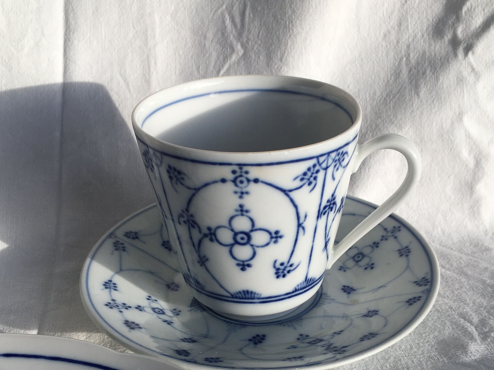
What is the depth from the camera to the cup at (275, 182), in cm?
26.2
